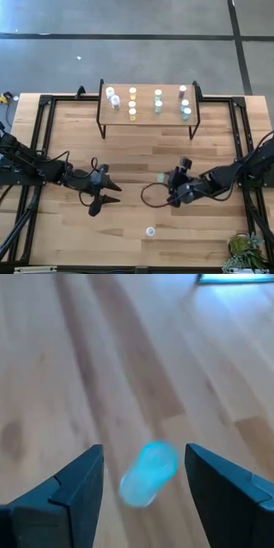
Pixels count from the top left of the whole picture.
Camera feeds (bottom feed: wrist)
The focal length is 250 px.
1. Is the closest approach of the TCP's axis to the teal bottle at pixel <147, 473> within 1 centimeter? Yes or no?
no
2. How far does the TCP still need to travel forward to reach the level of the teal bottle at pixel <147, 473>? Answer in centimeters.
2.0 centimeters
